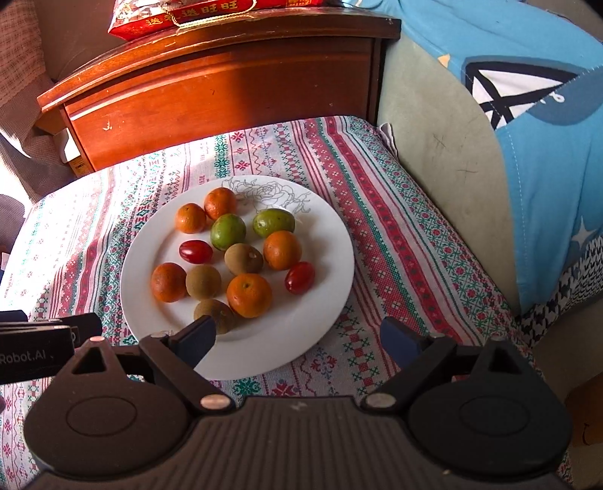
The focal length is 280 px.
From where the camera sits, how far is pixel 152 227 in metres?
0.255

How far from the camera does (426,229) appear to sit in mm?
242

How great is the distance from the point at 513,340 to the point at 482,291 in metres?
0.052

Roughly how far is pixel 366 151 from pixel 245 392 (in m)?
0.292

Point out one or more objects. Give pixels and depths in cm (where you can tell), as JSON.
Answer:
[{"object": "blue cushion", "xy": [528, 150], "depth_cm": 13.6}, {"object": "white plate", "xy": [323, 241], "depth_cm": 24.0}, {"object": "red packet", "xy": [181, 16]}]

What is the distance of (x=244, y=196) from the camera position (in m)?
0.279

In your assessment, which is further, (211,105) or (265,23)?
(211,105)

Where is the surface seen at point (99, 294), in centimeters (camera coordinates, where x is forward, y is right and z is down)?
(22.4, -19.4, 4.0)

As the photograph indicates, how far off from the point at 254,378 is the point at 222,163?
0.253m

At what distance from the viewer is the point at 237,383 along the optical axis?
17.9cm

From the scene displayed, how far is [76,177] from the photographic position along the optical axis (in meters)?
0.473

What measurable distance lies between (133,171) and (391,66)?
1.236ft

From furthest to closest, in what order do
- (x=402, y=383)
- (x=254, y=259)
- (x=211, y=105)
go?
(x=211, y=105) > (x=254, y=259) > (x=402, y=383)

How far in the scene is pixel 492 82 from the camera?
147 mm

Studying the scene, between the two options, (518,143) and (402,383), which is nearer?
(402,383)

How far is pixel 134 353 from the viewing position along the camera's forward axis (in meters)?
0.075

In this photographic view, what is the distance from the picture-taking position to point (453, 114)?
0.212 metres

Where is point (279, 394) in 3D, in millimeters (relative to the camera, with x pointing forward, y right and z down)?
(175, -12, 97)
